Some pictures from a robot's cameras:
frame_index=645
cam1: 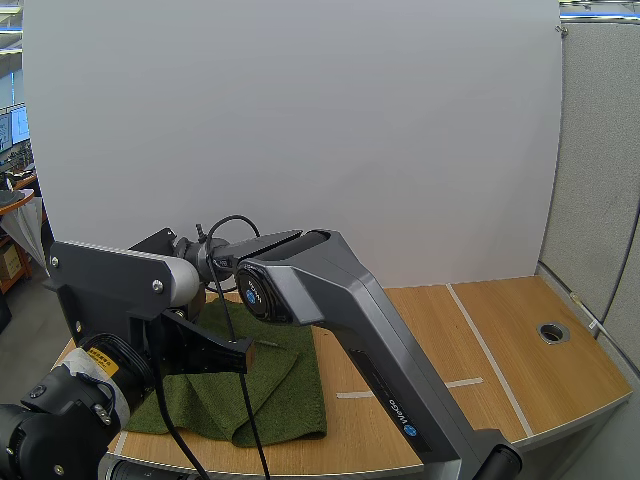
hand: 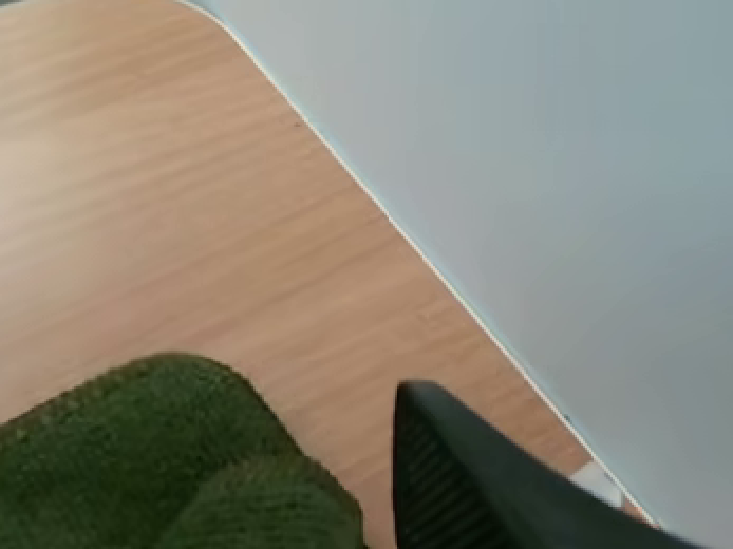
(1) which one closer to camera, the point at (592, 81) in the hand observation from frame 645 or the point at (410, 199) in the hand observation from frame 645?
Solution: the point at (592, 81) in the hand observation from frame 645
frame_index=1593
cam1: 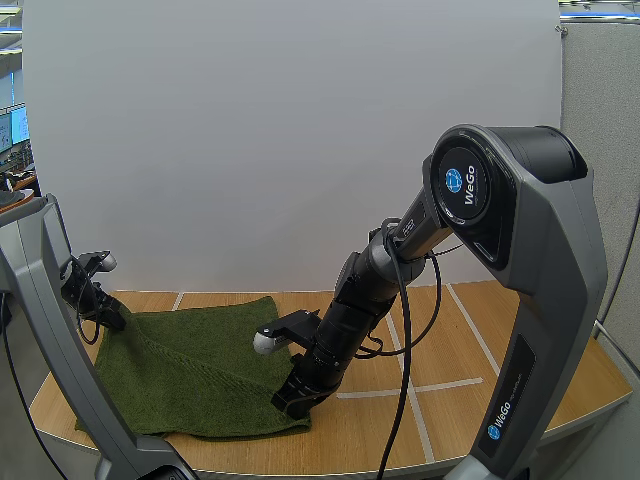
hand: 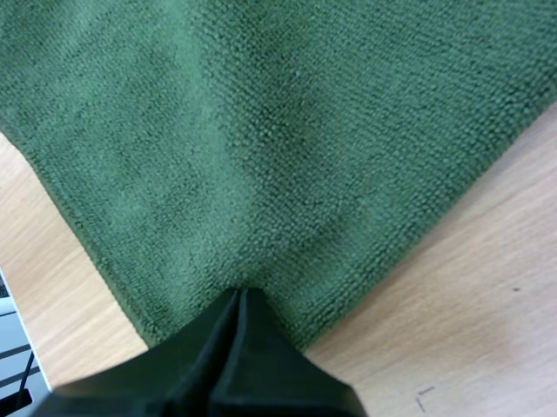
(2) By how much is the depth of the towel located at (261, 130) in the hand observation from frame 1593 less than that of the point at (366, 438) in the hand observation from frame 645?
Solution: 8.7 cm
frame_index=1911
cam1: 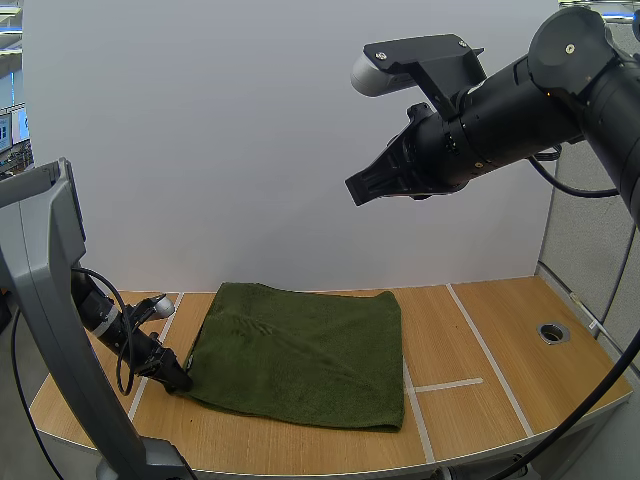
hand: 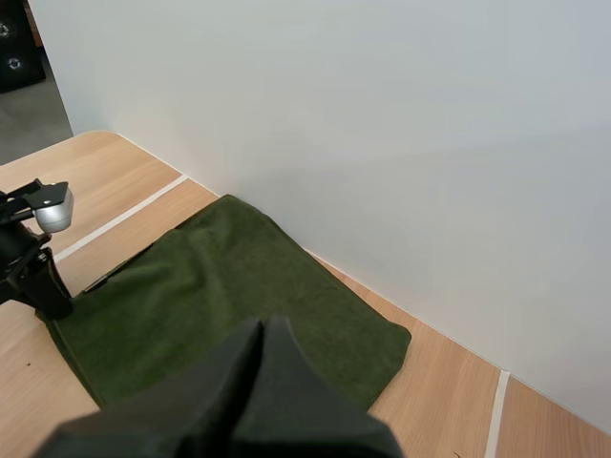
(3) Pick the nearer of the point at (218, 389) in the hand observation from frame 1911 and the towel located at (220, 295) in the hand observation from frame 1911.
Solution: the point at (218, 389) in the hand observation from frame 1911
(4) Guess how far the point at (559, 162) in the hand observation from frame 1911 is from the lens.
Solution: 33.7 cm
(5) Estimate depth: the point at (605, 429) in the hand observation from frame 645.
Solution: 19.7 cm
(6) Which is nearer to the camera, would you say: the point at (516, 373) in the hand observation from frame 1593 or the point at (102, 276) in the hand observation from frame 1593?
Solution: the point at (516, 373) in the hand observation from frame 1593
